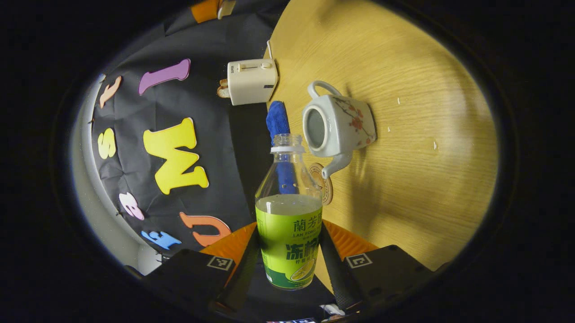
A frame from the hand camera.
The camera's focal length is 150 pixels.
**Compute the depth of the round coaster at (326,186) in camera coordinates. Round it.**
Close to 0.24m.

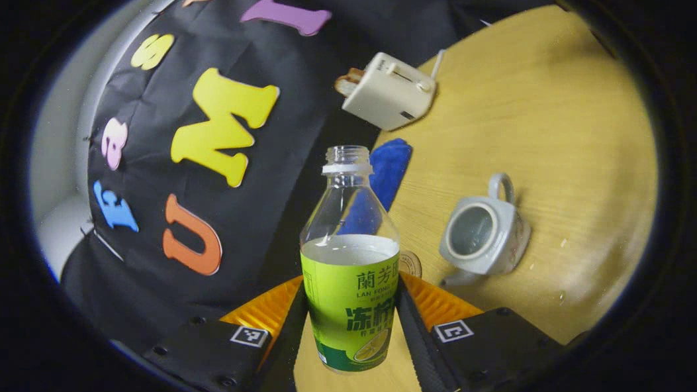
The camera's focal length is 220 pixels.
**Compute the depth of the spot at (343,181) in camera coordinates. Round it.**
Close to 0.11m.

